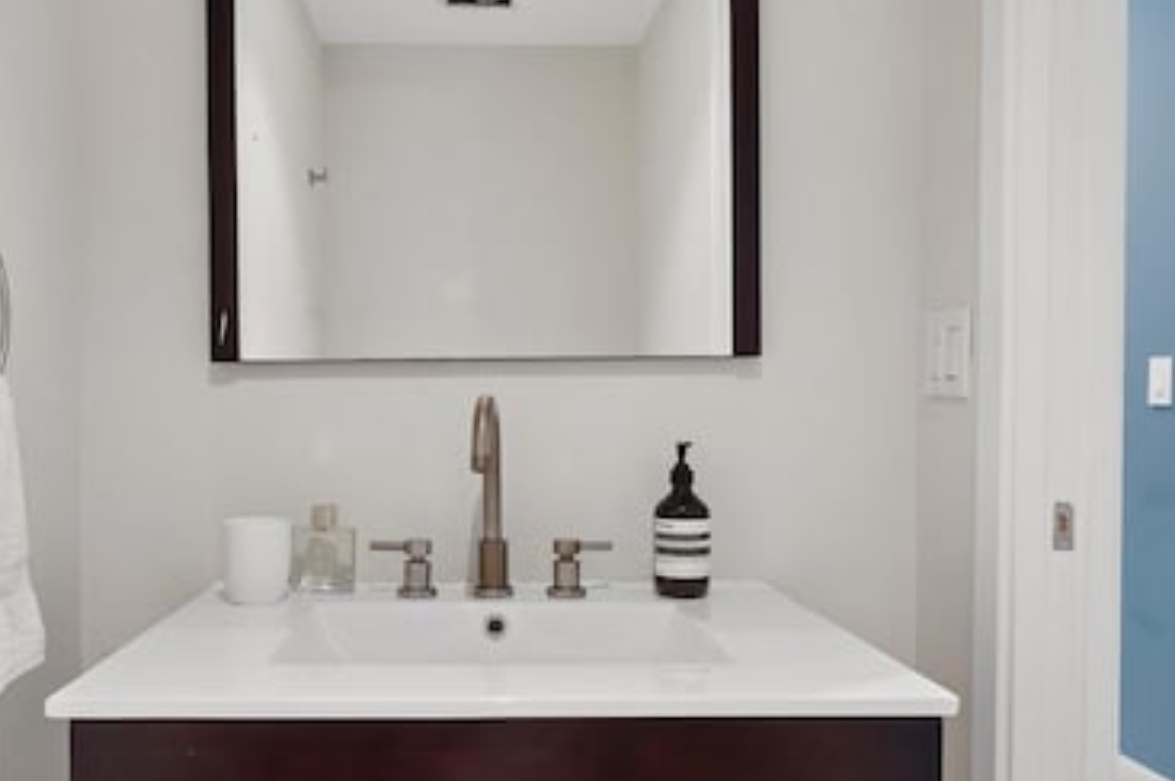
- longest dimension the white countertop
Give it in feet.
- 2.7 feet
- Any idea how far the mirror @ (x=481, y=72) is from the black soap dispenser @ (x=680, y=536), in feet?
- 2.0 feet
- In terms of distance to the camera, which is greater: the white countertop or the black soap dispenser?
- The black soap dispenser
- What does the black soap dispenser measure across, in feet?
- 0.2 feet
